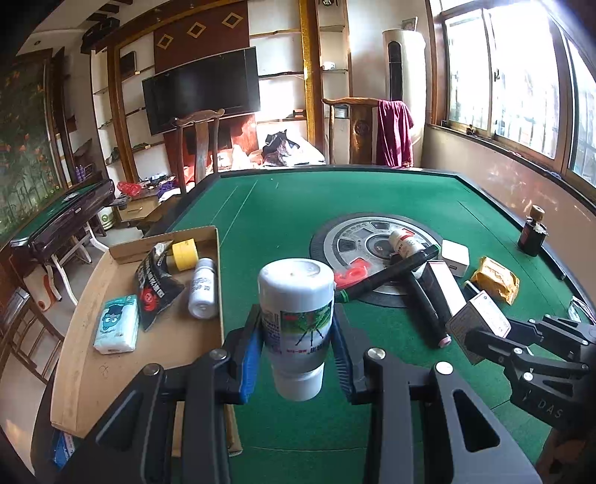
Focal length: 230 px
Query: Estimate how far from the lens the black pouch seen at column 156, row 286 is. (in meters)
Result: About 0.221 m
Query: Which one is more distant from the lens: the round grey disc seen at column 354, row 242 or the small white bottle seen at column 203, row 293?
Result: The round grey disc
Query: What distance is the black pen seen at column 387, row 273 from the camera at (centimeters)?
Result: About 25.3 cm
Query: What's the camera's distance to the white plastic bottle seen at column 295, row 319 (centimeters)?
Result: About 8.9 cm
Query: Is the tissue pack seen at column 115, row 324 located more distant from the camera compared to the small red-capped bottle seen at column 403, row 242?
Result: No
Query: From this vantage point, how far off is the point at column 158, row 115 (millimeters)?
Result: About 1730 mm
